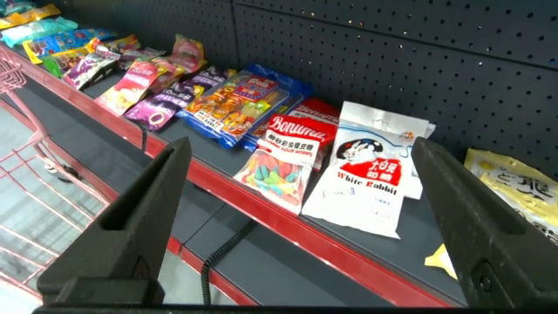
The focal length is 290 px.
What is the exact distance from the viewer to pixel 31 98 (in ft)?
4.325

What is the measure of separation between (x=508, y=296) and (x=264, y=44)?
2.133ft

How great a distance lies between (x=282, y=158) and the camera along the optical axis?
482mm

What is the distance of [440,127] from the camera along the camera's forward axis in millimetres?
529

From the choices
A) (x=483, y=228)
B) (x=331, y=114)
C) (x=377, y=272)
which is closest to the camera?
(x=483, y=228)

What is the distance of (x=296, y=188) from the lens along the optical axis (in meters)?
0.450

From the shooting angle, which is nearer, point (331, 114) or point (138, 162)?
point (331, 114)

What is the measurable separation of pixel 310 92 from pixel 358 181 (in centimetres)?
27.8

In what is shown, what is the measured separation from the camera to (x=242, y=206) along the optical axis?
0.484 meters

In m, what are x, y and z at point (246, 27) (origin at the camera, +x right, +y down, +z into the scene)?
(-0.078, -0.300, 0.644)

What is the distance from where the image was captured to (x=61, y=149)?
3.546 ft

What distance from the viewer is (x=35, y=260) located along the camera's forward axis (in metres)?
0.930

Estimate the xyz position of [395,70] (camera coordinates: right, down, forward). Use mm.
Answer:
(206, -162, 513)

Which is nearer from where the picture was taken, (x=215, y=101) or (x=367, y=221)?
(x=367, y=221)

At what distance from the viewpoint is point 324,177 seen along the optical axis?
0.454 metres

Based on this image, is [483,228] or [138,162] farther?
[138,162]

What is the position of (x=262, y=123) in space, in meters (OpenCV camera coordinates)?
(-0.035, -0.072, 0.565)

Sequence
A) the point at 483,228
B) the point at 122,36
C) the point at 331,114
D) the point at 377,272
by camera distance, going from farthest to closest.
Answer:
the point at 122,36 > the point at 331,114 > the point at 377,272 > the point at 483,228

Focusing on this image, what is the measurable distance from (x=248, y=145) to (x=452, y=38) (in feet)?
1.233

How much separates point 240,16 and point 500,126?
1.807 ft

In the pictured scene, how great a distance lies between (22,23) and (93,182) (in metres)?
0.642

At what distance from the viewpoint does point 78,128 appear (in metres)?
1.169

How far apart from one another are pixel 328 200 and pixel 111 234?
1.243 ft
